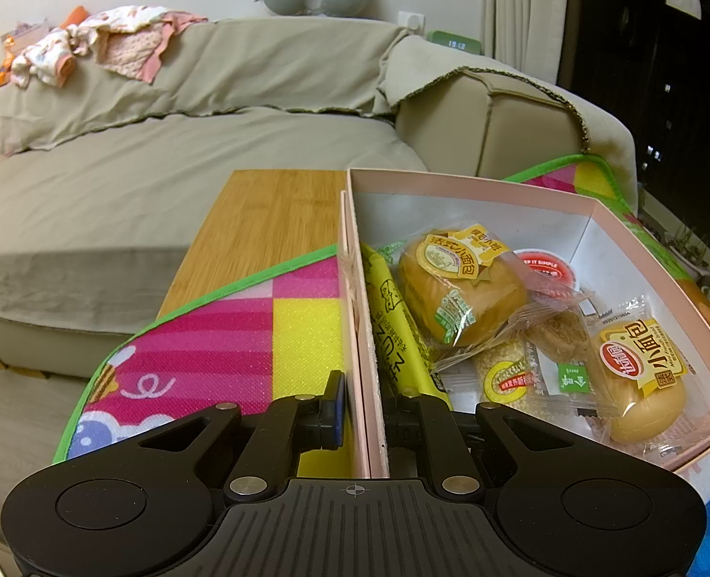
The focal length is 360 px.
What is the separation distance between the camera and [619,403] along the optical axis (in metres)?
0.126

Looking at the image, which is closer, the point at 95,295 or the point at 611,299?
the point at 611,299

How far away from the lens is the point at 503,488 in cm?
5.5

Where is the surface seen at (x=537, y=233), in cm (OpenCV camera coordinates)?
(12.9, -3.9, 23.1)

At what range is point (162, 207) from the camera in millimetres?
459

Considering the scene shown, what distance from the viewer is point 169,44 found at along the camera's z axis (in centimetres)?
71.8

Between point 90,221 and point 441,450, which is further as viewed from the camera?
point 90,221

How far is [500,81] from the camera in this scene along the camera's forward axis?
374mm

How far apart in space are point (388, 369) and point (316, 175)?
0.951ft

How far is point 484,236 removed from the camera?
0.182 m

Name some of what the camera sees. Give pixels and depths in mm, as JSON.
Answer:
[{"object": "beige sofa", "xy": [161, 135], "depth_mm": 671}, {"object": "low wooden table", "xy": [266, 216], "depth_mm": 306}, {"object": "pink cardboard box", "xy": [473, 188], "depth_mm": 214}]

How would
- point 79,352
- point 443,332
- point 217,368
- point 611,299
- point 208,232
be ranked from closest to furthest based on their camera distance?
point 443,332, point 217,368, point 611,299, point 208,232, point 79,352

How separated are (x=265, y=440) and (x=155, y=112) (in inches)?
41.80

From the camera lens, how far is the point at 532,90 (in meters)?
0.364

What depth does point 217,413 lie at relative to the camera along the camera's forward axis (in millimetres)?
84

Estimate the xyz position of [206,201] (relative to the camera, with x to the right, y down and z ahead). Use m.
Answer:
(-0.209, -0.124, 0.471)

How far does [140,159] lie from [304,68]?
49.7 centimetres

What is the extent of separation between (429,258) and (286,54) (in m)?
0.889
